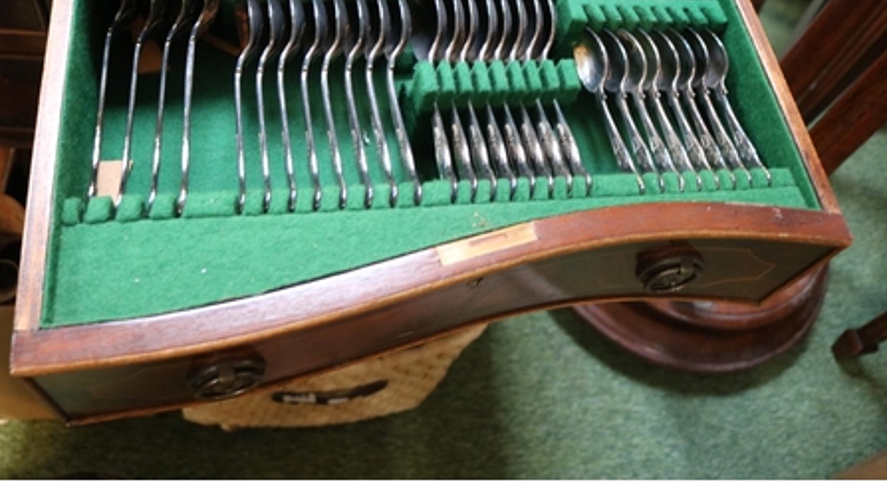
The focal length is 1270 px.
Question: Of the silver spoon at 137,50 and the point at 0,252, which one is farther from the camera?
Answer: the point at 0,252

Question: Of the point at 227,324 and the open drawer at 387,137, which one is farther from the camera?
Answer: the open drawer at 387,137

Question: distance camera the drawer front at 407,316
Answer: That's 879 millimeters.

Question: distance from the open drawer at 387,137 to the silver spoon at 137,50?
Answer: About 199 millimeters apart.

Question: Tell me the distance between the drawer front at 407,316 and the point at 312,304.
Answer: Roughly 95 millimeters in a straight line.

